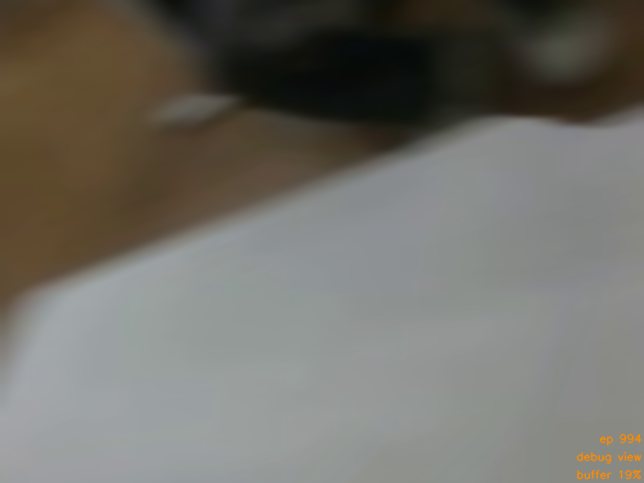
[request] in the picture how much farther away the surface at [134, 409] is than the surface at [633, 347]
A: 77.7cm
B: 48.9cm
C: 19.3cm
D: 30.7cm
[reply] C
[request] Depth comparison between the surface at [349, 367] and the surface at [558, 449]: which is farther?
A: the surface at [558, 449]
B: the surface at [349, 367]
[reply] B
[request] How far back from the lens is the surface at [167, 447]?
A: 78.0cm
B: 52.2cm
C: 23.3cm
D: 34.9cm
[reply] B
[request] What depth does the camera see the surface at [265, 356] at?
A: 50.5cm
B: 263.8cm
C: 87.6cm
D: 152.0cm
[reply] A
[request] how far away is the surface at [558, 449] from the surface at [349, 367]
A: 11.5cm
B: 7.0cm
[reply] A
